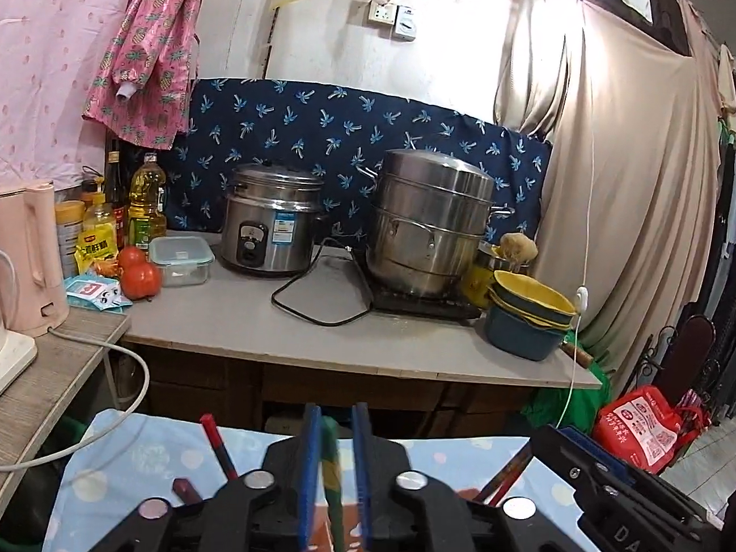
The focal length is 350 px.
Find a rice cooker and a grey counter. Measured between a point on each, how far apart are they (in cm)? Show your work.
Rice cooker: at (271, 219), depth ≈ 76.2 cm
Grey counter: at (335, 340), depth ≈ 65.0 cm
Gap in the image plane ≈ 30.4 cm
Depth gap = 76.2 − 65.0 = 11.2 cm
Straight-line distance = √(gap in the image plane² + depth gap²) = √(30.4² + 11.2²) = 32.4 cm
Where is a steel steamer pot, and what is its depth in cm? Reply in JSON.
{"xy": [429, 219], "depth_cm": 69.9}
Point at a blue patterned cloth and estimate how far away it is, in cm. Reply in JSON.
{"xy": [126, 464], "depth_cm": 35.0}
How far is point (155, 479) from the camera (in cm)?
34.6
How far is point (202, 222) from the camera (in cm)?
107.2
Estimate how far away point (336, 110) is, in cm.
89.1
